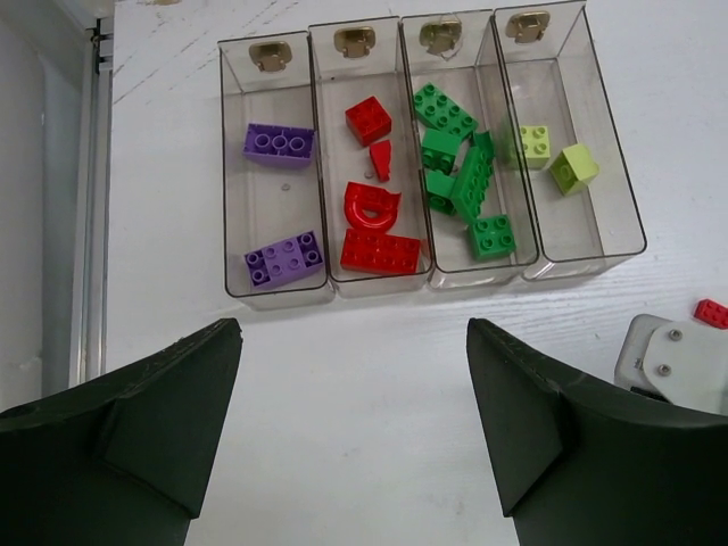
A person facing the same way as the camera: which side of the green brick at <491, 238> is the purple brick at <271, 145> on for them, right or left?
Left.
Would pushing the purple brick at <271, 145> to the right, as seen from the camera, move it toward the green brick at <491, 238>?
Yes.
